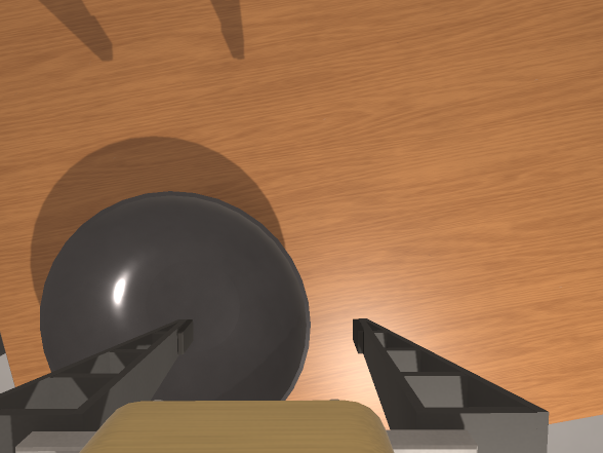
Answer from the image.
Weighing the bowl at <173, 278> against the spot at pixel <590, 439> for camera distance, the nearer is the bowl at <173, 278>.
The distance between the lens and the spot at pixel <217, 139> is 32 centimetres.
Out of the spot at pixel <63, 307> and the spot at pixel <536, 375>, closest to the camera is the spot at pixel <63, 307>.
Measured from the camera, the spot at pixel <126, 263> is 31 centimetres away.
